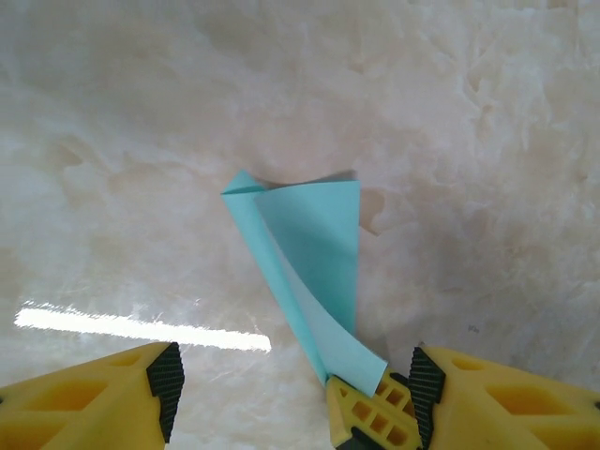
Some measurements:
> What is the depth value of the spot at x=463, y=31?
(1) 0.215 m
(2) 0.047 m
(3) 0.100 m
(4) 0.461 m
1
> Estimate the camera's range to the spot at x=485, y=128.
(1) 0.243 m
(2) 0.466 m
1
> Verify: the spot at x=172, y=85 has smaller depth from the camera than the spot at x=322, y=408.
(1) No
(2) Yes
2
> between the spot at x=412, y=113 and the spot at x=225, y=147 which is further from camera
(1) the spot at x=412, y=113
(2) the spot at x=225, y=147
1
